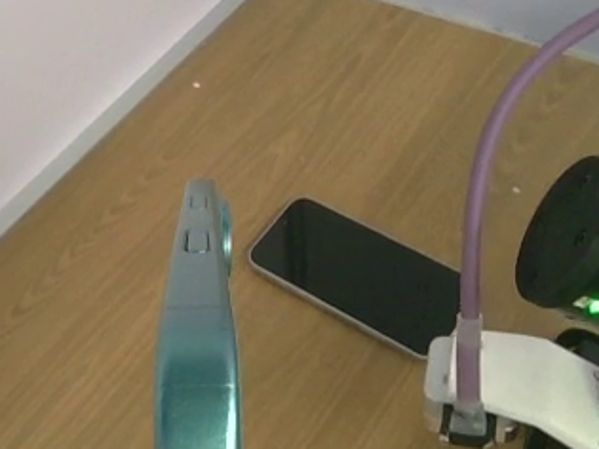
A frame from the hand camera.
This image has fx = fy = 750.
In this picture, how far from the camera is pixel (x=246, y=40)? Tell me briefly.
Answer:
Estimated at 0.694 meters.
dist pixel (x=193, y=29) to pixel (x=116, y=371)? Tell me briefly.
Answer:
~0.367 meters
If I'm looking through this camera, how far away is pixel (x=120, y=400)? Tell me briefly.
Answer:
Maybe 0.466 meters.
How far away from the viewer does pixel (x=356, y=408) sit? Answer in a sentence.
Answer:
It's 0.460 meters away.
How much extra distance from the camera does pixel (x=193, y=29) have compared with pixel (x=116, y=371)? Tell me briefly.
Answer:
Something like 0.233 meters.
